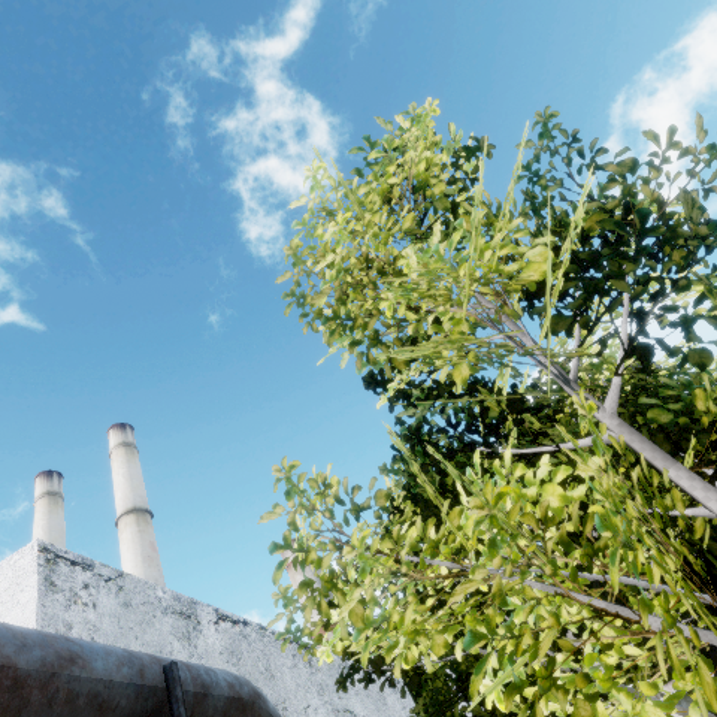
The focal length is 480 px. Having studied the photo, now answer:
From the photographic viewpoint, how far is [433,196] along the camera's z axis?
5.82 metres

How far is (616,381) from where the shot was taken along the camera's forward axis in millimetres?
4300

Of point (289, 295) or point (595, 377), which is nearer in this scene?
point (289, 295)

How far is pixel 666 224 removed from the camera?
458cm

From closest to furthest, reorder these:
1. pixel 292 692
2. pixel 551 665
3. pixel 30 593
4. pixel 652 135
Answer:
pixel 551 665, pixel 652 135, pixel 30 593, pixel 292 692

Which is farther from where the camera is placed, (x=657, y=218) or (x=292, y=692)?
(x=292, y=692)

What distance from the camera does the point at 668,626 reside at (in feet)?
8.05

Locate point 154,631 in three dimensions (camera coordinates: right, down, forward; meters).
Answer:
(-3.04, 4.05, 6.61)

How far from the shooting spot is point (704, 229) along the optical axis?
12.1ft

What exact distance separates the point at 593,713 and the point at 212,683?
258 cm

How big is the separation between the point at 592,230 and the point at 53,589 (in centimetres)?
692

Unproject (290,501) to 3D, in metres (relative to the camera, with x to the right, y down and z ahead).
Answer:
(-0.45, 0.92, 2.99)

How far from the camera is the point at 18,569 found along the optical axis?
536 cm

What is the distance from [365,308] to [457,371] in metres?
1.65

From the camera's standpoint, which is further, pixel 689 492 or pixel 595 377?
pixel 595 377

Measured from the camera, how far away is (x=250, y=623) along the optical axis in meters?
9.59

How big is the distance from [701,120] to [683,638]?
3752 millimetres

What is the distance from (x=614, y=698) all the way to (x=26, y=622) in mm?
5693

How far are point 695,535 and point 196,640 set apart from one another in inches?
280

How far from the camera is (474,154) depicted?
6.34 metres

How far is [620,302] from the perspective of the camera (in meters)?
4.02

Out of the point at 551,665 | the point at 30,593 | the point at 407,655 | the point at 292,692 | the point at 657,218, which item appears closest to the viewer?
the point at 551,665

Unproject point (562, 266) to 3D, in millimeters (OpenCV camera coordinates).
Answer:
(1538, -692, 3891)
